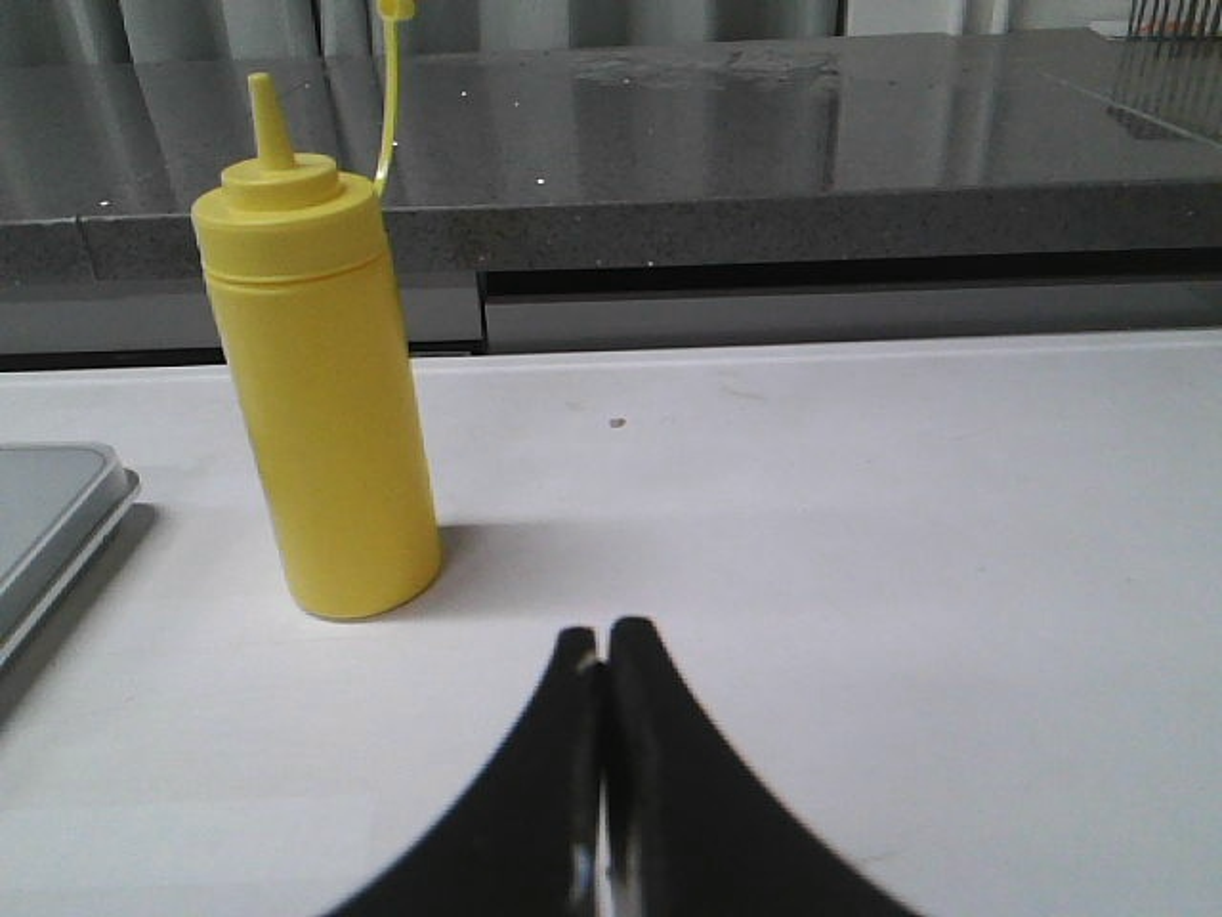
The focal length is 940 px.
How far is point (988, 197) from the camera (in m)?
0.531
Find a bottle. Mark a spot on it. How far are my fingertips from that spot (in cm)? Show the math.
Where the fingertips would meet: pixel (629, 694), depth ≈ 11.7 cm
Bottle: pixel (294, 249), depth ≈ 30.0 cm
Ahead = object depth − fingertip depth = 30.0 − 11.7 = 18.3 cm
Right of the fingertips ≈ -10.1 cm
Down from the fingertips ≈ -9.1 cm
Total distance = √(ahead² + right² + down²) = √(18.3² + (-10.1)² + (-9.1)²) = 22.8 cm
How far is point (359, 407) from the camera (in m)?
0.333
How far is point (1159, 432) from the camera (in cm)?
47.7
